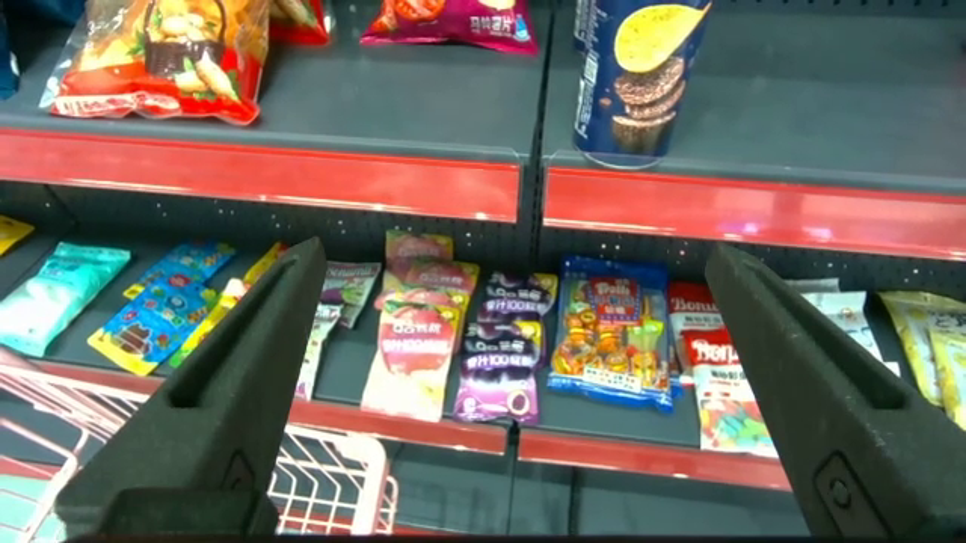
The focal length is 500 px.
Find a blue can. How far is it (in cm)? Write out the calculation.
Pixel: (645, 35)
Edge pixels: (584, 66), (684, 89)
Apparent size = √((684 - 584)² + (89 - 66)²) = 103 px
Physical size ≈ 6.1 cm
Depth = focal length · physical size / apparent size = 500 · 6.1 / 103 = 29.6 cm
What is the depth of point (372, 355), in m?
0.711
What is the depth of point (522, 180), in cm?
34.6
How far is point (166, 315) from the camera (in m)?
0.775
